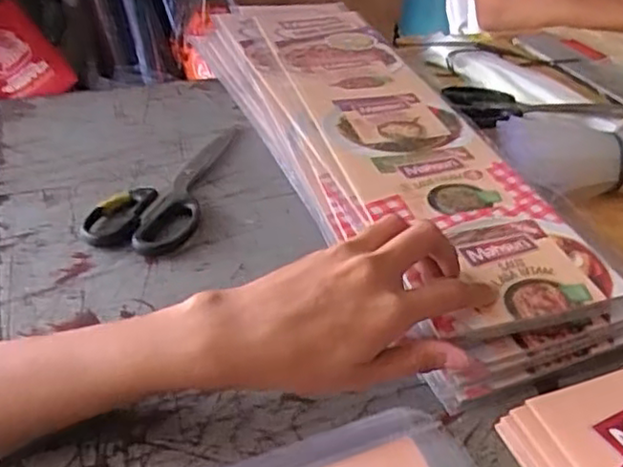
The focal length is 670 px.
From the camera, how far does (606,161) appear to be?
1.609 feet

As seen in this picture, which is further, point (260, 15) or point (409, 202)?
point (260, 15)

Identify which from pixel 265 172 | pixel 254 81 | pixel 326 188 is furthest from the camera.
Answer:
pixel 254 81

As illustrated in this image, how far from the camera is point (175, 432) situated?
34.8 cm

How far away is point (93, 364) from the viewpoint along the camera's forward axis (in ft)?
1.06

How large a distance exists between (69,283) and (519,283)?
27.9 cm

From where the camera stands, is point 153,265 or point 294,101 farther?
point 294,101

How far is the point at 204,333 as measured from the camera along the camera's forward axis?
31.7 centimetres

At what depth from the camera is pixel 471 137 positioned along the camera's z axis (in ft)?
1.72

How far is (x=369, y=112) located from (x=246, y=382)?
1.039 ft

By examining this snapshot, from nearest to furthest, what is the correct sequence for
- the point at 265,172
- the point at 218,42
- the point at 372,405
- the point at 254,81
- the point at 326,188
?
the point at 372,405, the point at 326,188, the point at 265,172, the point at 254,81, the point at 218,42

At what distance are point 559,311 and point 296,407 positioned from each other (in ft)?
0.50

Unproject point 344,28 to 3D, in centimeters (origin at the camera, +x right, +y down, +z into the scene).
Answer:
(3.8, -23.7, 76.3)

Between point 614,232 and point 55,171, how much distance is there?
43.7cm

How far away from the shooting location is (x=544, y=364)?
367mm

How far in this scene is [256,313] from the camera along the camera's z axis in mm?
320

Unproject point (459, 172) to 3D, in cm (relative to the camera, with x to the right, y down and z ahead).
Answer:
(10.9, -4.5, 48.3)

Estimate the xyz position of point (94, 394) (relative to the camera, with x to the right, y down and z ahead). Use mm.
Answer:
(-100, 74, 324)

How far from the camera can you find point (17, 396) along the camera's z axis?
0.33m

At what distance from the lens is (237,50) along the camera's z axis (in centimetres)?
72.4

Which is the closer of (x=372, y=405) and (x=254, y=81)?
(x=372, y=405)

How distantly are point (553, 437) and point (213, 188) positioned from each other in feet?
1.03

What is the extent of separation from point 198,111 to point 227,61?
0.356 ft
